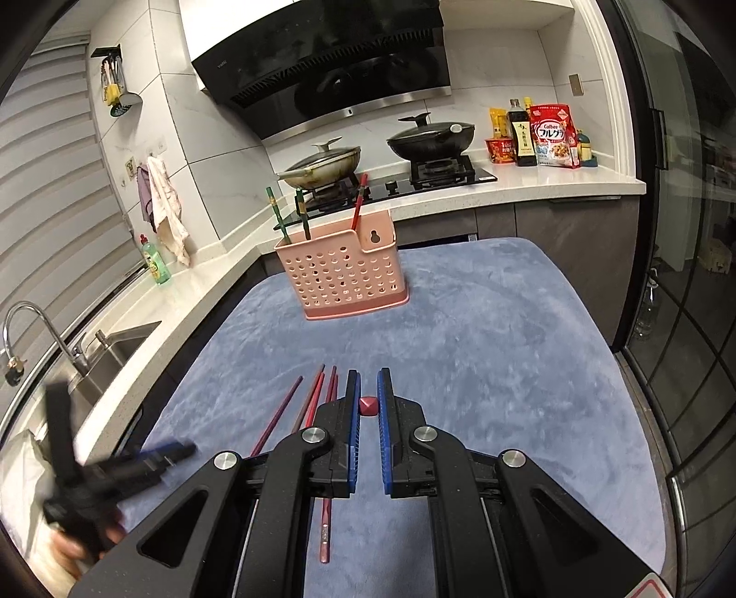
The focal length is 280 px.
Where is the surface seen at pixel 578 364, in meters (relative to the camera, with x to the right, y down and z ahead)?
(0.246, 0.064, 0.265)

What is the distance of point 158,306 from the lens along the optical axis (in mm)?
696

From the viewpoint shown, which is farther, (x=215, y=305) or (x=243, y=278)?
(x=243, y=278)

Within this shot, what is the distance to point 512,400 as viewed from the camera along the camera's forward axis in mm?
264

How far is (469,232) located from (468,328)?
478 mm

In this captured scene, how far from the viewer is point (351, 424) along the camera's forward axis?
0.084 meters

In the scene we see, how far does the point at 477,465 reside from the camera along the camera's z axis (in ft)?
0.218

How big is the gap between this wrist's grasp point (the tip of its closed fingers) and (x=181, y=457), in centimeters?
20.6

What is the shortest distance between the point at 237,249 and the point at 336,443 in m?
0.959

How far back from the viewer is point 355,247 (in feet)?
1.338

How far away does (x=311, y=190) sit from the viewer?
100.9 centimetres

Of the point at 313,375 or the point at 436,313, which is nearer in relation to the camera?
the point at 313,375

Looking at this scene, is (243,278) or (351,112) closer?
(243,278)

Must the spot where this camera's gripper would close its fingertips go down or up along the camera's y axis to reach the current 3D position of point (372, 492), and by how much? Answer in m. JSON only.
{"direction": "down", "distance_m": 0.136}

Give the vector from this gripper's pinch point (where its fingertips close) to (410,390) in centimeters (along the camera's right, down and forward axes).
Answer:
(4.5, 5.7, 19.1)

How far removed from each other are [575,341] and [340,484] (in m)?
0.354

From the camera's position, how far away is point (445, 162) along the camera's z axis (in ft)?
2.896

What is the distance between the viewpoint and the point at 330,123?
1.091m

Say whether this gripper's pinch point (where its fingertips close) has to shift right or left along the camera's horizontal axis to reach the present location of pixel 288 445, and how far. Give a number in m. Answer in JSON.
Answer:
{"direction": "left", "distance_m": 0.024}

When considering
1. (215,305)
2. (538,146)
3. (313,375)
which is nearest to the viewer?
(313,375)

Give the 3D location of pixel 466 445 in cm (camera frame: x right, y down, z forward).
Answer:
(9.3, 13.1, 24.2)

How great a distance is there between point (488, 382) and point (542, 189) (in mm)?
632

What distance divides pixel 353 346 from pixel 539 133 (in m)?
1.023

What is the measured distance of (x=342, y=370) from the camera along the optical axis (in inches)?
14.75

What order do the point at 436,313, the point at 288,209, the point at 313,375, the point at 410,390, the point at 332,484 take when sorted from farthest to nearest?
the point at 288,209, the point at 436,313, the point at 313,375, the point at 410,390, the point at 332,484

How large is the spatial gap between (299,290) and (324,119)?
0.984 meters

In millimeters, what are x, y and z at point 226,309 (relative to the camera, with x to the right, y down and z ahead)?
(-382, 1, 690)
